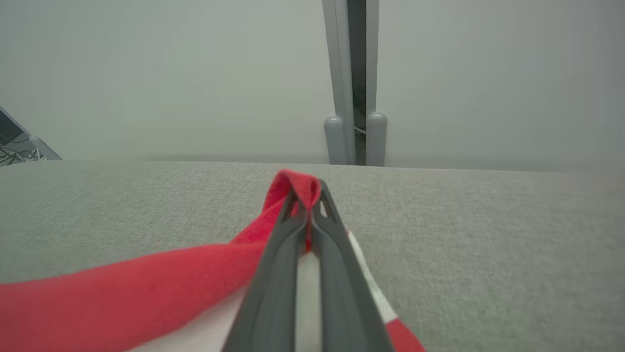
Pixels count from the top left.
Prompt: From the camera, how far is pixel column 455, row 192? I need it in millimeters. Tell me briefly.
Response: 146 millimeters.

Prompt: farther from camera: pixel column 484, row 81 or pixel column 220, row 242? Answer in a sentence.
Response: My answer is pixel column 484, row 81.

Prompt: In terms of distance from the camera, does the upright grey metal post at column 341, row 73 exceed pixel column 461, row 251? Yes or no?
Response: Yes.

